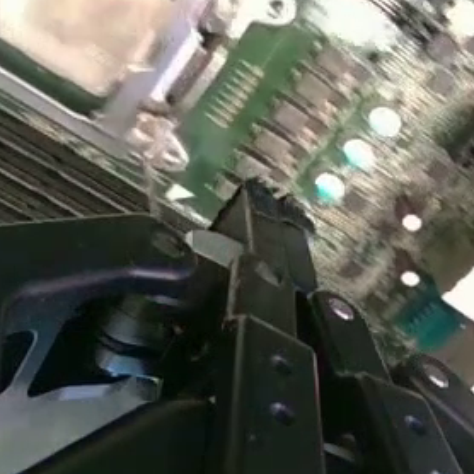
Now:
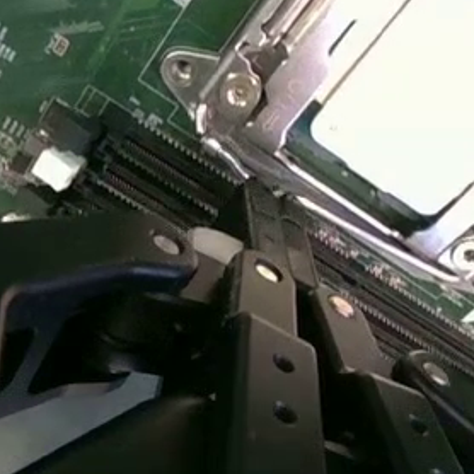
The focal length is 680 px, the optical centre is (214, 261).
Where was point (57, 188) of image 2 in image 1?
out of view
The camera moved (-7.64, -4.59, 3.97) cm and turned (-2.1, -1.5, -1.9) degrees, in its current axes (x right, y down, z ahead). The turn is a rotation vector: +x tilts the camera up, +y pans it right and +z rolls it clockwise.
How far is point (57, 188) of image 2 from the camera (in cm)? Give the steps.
Same point in image 1: out of view, so can't triangulate
Depth by eye ~ 14.9 cm
